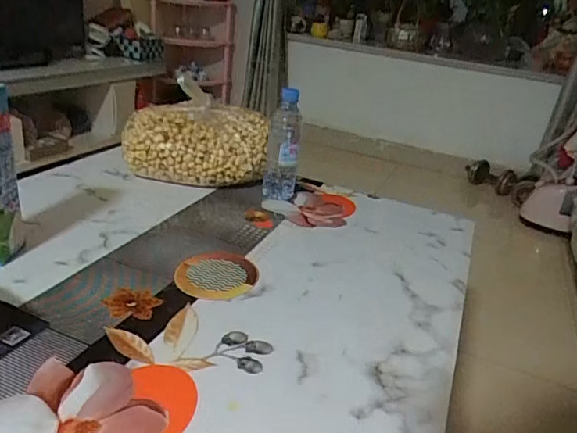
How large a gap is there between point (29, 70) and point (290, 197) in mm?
1556

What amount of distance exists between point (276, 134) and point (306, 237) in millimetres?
228

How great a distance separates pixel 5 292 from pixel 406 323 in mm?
514

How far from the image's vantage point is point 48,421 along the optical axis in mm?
446

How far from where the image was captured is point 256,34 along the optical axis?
272.7 centimetres

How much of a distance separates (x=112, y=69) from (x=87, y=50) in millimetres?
156

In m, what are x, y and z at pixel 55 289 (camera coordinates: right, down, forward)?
(-0.302, 0.095, 0.639)

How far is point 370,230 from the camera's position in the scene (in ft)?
3.028

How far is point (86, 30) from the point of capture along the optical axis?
255.2 cm

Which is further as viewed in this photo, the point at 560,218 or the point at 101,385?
the point at 560,218

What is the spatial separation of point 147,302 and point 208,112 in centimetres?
50.0

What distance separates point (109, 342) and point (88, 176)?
0.518 meters

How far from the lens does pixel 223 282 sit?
27.59 inches

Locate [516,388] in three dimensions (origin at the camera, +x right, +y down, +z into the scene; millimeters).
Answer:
(584, 442, 1262)

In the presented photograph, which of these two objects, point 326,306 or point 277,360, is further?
point 326,306

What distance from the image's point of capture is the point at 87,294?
2.065 ft

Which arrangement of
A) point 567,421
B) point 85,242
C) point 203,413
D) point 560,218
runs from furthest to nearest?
point 560,218, point 567,421, point 85,242, point 203,413

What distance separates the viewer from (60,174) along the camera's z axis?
0.996 m

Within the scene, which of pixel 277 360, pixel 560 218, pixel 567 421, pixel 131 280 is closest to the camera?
pixel 277 360

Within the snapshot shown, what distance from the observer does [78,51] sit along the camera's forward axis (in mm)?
2494

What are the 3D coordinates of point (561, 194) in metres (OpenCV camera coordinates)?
(1.315, -0.107, 2.371)

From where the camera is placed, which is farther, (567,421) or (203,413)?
(567,421)

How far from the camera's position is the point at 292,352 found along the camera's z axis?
57.0cm
